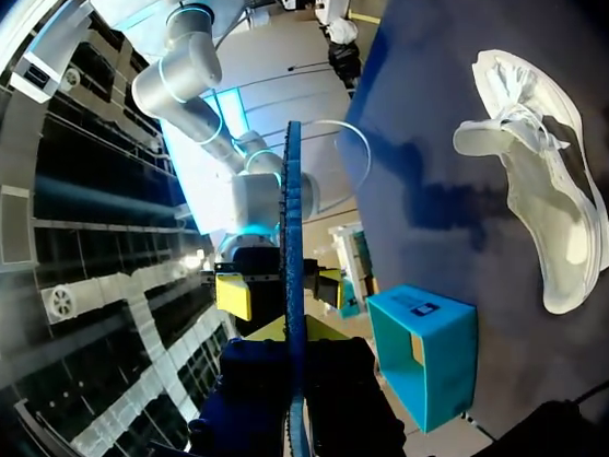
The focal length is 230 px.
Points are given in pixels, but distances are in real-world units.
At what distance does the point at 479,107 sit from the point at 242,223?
0.428 meters

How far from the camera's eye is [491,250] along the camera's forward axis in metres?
0.294

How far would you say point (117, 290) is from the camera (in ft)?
9.803

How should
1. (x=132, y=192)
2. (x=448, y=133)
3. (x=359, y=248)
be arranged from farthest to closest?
(x=132, y=192) → (x=359, y=248) → (x=448, y=133)

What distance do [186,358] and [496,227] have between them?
5.605 m

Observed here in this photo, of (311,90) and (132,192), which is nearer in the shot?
(311,90)

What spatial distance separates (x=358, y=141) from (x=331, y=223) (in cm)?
157.7

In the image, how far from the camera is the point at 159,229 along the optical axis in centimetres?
453.1

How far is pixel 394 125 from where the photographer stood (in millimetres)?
505

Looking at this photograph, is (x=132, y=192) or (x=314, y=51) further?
(x=132, y=192)

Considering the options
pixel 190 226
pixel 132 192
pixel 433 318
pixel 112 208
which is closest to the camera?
pixel 433 318

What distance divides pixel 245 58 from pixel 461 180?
2631 millimetres

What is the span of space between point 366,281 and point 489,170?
1.811m

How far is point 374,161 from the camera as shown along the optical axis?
0.697 meters

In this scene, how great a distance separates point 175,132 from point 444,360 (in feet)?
6.197

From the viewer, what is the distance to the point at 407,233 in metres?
0.611

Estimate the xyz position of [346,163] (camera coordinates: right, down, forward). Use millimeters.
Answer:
(187, -291, 998)

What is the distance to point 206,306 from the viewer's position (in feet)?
18.300

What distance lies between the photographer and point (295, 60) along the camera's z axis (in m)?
2.047

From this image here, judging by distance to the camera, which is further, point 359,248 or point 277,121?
point 277,121

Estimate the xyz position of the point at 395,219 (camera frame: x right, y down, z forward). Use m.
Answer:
(0.276, -0.028, 0.667)

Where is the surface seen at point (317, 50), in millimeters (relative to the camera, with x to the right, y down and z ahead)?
(161, -2003, 2043)

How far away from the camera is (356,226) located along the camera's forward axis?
1.848 m
